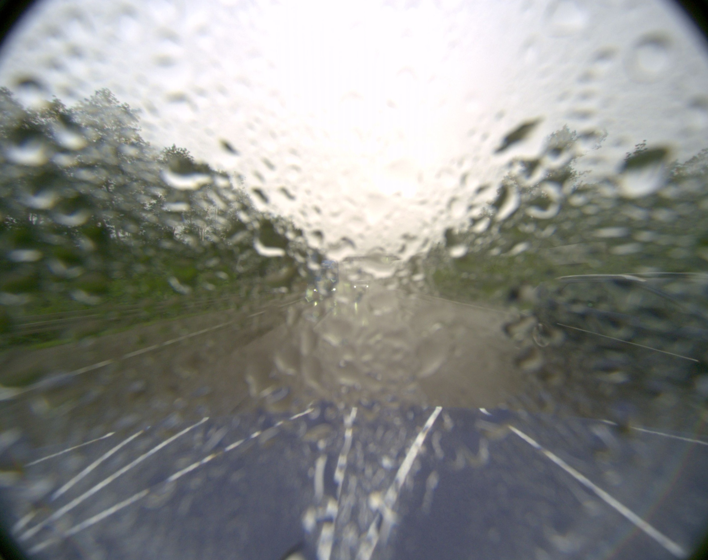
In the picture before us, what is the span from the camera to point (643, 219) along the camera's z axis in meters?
24.9

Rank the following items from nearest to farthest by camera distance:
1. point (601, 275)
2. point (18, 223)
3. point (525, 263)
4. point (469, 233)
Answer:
point (601, 275) → point (525, 263) → point (18, 223) → point (469, 233)

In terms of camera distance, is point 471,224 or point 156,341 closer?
point 156,341

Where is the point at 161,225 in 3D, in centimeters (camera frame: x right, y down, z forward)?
(-3101, -903, 3964)

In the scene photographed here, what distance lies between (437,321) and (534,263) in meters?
8.16

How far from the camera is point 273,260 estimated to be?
4216 centimetres

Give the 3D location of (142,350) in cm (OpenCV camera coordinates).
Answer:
(-586, 185, 685)

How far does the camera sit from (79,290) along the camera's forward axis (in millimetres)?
21334

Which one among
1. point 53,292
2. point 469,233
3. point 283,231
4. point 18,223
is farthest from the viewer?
point 469,233

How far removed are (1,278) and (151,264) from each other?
1465 centimetres

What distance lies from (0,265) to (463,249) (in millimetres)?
87678

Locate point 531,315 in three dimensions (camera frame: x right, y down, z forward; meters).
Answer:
(3.60, 0.66, 5.08)

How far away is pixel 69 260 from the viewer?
1369 inches

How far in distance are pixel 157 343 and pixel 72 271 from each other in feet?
127

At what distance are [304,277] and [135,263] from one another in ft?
111

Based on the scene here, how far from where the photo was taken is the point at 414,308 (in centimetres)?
1330

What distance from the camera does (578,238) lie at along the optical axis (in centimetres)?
3769

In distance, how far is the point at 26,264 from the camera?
30.1 meters

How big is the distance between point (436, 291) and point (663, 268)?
16.4m

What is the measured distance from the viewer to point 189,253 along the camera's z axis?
4178 centimetres

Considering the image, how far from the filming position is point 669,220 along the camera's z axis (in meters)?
22.9

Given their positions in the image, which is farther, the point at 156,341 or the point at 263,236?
the point at 263,236
